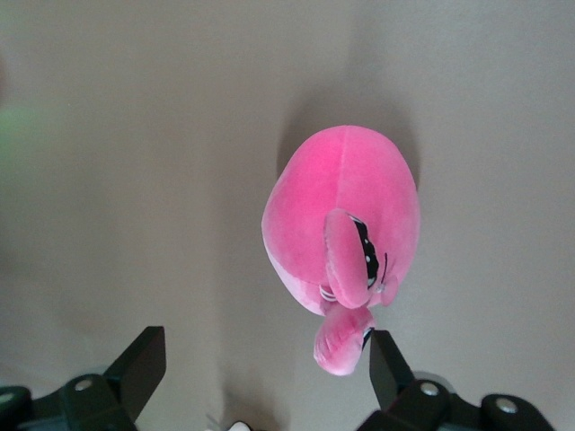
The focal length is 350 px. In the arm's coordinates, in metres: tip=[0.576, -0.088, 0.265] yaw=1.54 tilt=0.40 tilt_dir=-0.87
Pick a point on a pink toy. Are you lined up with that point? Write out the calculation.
Pink toy: pixel (346, 224)
Going straight down, the gripper lands at: (317, 257)
Gap right in the picture ≈ 0.023 m
Gap up in the picture ≈ 0.037 m
Picture right, in the arm's axes = (cos(yaw), sin(yaw)) = (cos(1.54), sin(1.54)) = (0.031, 1.000)
Picture up, in the arm's axes = (-sin(yaw), cos(yaw)) = (-1.000, 0.031)
Move = gap right × picture right + gap up × picture up = 0.023 × (0.031, 1.000) + 0.037 × (-1.000, 0.031) = (-0.036, 0.024) m
Goal = tip + move = (0.576, -0.088) + (-0.036, 0.024) = (0.540, -0.064) m
Distance to move = √((-0.036)² + 0.024²) = 0.043 m
Lined up (within 0.02 m)? 0.043 ≥ 0.02, so no
